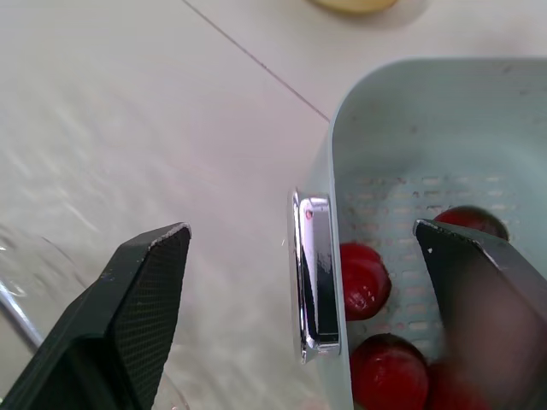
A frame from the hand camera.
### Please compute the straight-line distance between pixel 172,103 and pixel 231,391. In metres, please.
Roughly 0.144m

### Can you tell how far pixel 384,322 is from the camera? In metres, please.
Roughly 0.146m

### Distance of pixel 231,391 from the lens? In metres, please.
Roughly 0.141m

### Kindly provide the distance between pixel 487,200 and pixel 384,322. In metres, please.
Roughly 0.086m

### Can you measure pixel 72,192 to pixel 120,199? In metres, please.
Roughly 0.024m

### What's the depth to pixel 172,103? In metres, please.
Roughly 0.179m

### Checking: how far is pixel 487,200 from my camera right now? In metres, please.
Roughly 0.172m

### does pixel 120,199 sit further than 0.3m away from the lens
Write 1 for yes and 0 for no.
0

